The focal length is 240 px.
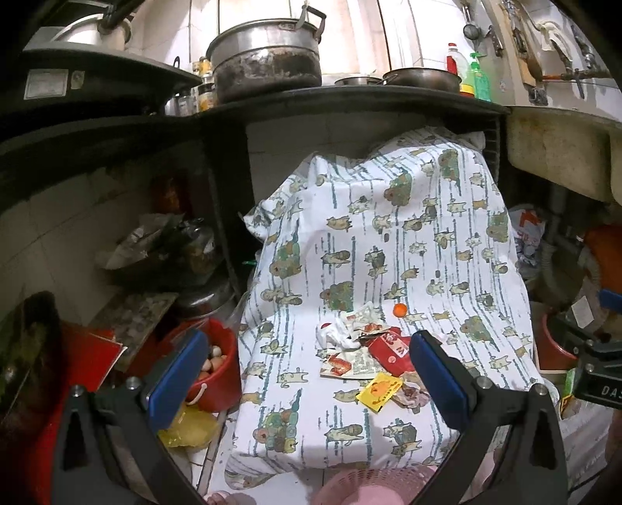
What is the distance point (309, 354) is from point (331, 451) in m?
0.193

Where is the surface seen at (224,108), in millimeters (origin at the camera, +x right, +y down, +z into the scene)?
(-182, -329, 412)

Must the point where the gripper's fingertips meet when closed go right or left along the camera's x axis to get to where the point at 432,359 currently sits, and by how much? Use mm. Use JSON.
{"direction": "right", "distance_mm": 53}

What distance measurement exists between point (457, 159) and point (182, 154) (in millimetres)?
858

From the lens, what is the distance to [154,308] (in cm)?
55.8

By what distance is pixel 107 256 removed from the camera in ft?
1.622

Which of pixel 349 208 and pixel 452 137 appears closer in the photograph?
pixel 349 208

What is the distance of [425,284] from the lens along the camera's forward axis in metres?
0.489

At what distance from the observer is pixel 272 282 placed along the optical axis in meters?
0.447

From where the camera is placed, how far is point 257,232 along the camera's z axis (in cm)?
58.2

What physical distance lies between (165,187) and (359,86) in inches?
28.36

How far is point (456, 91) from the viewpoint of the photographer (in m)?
0.464

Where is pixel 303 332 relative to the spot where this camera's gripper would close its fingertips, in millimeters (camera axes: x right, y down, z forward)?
(-12, 107, 336)

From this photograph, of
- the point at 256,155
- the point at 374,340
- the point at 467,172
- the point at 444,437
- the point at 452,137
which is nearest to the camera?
the point at 444,437

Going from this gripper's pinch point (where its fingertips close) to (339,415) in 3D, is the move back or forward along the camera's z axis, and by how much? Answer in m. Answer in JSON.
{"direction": "forward", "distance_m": 0.167}

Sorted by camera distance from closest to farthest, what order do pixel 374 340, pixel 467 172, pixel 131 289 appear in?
pixel 374 340 → pixel 467 172 → pixel 131 289

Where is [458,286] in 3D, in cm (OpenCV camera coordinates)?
(34.6, 5.7, 47.4)

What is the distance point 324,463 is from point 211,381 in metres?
0.330

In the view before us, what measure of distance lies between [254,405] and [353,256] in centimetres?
31.4

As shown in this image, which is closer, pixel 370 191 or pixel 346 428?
pixel 346 428

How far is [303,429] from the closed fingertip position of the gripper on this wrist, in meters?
0.257

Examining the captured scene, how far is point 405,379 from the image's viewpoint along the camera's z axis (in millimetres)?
332

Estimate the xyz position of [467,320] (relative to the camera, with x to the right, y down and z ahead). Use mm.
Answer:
(345, 128, 424)

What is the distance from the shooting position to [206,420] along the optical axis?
0.476 metres

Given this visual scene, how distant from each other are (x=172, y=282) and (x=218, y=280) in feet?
0.465

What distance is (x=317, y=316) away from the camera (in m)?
0.503

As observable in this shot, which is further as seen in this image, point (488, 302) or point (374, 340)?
point (488, 302)
